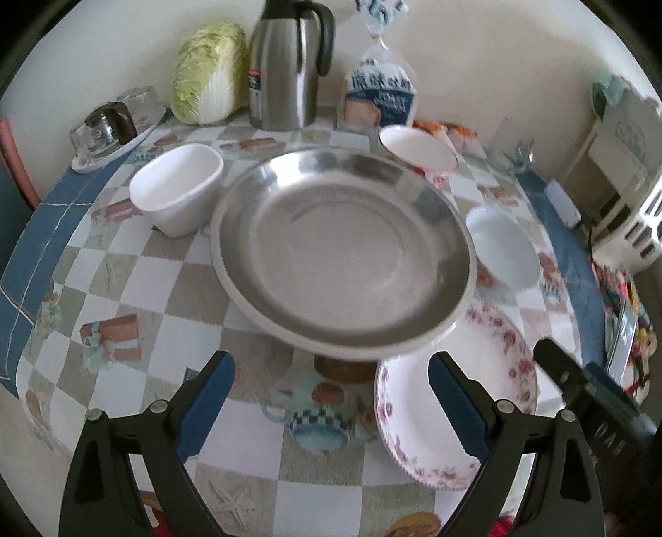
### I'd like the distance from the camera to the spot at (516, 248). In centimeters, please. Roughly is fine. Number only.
25

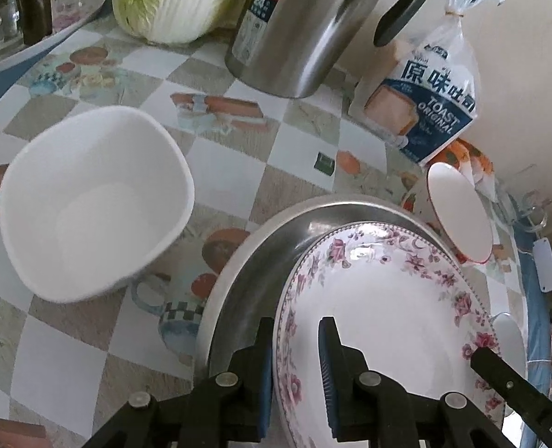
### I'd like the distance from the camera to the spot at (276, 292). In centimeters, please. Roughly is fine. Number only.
14

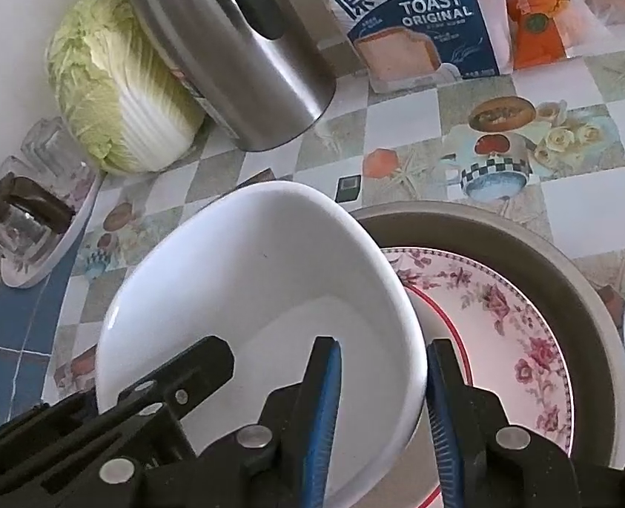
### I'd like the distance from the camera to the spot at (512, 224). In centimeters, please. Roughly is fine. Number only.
21

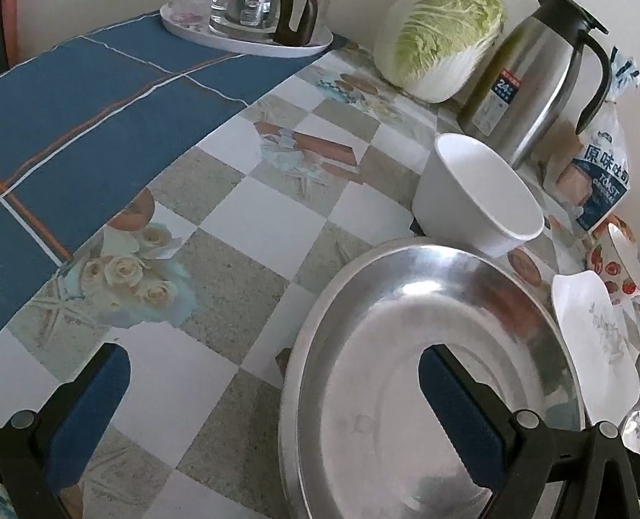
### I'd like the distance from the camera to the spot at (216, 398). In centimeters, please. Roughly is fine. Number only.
15

